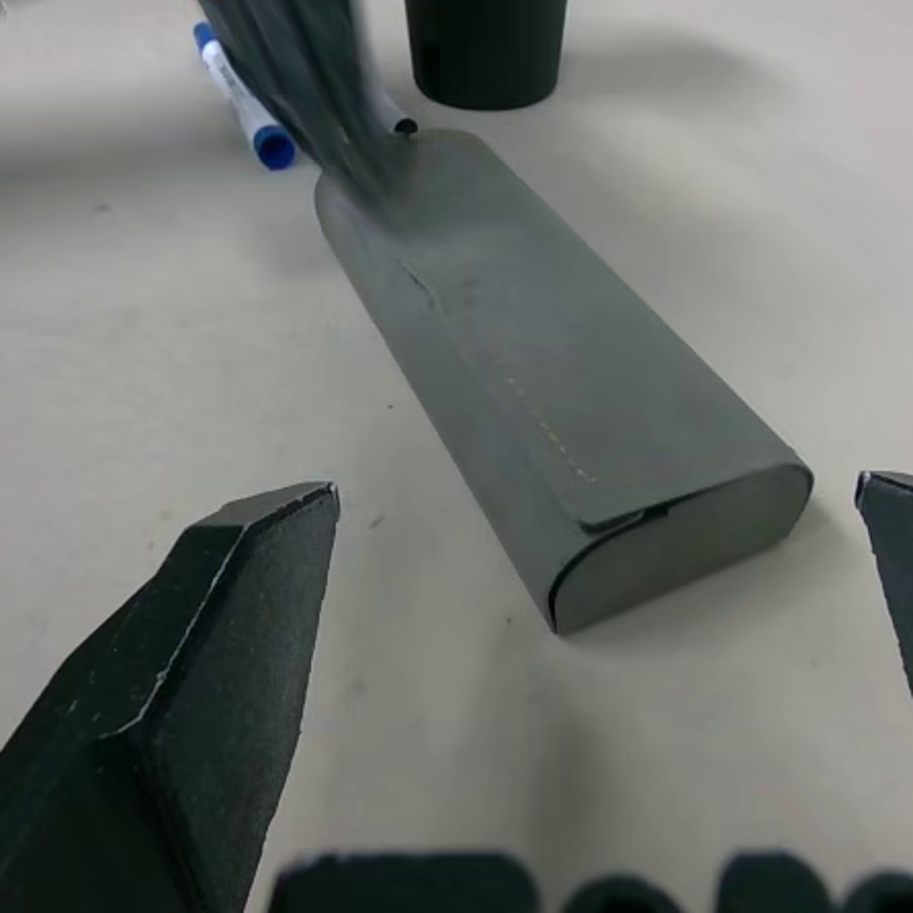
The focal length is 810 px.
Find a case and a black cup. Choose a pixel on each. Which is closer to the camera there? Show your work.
Case: at (570, 410), depth ≈ 15.4 cm
Black cup: at (486, 11), depth ≈ 26.7 cm
Comparison: 15.4 < 26.7
Closer: case
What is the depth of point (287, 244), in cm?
24.1
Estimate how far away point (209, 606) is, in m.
0.068
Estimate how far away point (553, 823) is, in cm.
13.0
